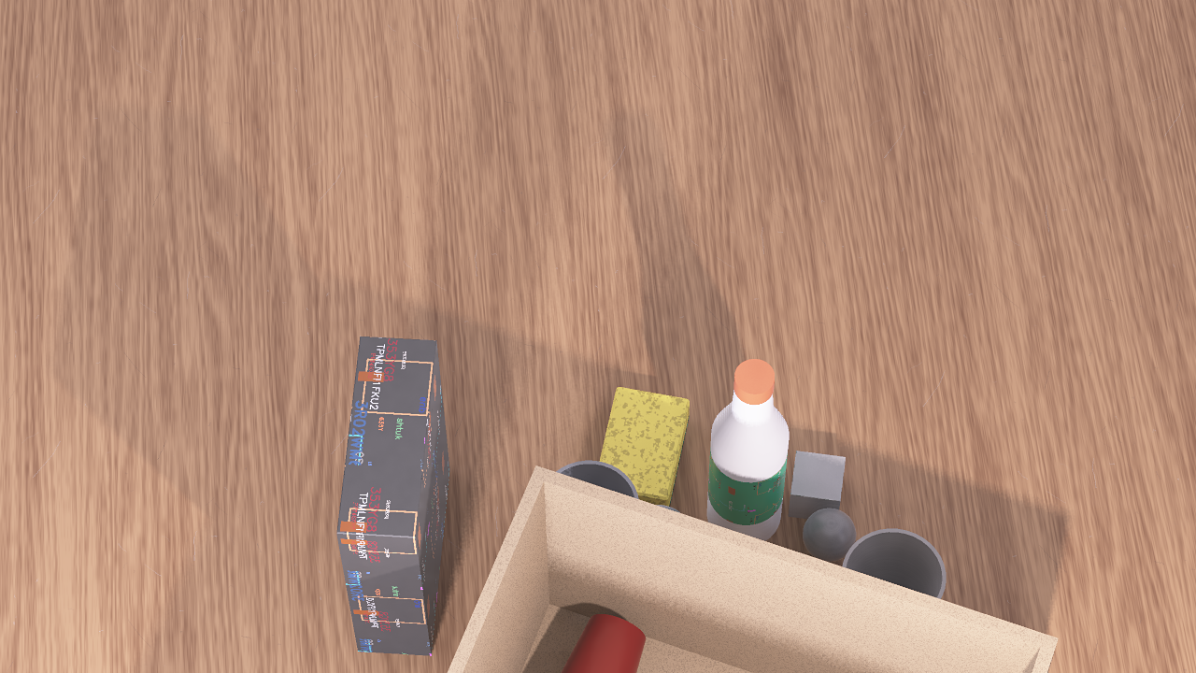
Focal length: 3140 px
- How wide does the cube located at (816,483) measure?
- 4 cm
- Teleop here, how wide is the sponge located at (647,440) so I can set the jaws?
- 6 cm
